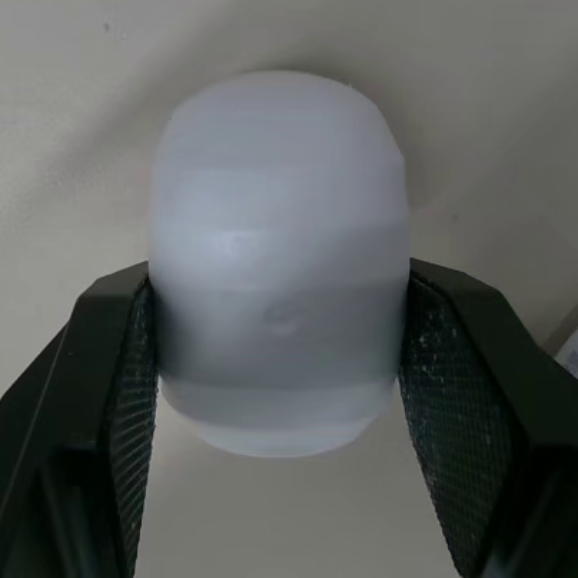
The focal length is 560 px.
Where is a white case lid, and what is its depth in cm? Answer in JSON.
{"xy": [279, 263], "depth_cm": 7.8}
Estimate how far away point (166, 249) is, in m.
0.09
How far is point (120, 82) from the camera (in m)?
0.10
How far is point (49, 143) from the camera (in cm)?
10.6
